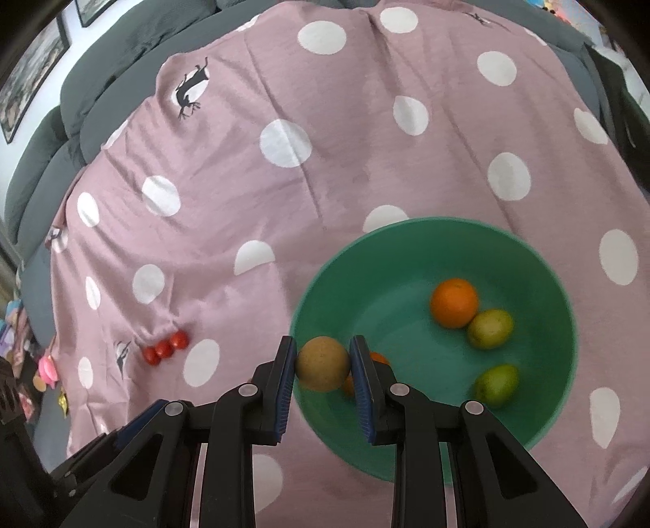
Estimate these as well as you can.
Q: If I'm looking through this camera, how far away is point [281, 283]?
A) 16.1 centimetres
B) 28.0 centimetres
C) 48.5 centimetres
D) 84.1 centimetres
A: B
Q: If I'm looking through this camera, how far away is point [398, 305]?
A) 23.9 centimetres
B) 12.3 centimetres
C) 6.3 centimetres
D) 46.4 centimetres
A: A
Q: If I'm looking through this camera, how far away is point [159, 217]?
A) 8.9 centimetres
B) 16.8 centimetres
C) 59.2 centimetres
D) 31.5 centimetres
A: D
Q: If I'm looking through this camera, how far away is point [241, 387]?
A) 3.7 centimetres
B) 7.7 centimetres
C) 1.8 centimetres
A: B
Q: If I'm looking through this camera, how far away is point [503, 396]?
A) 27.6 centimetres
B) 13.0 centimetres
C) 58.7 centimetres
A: B
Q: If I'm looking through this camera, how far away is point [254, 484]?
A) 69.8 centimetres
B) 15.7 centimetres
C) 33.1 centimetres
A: B
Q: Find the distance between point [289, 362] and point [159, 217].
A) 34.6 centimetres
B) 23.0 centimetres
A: A
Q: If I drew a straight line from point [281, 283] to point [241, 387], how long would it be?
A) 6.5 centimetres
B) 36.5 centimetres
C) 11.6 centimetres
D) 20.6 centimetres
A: D
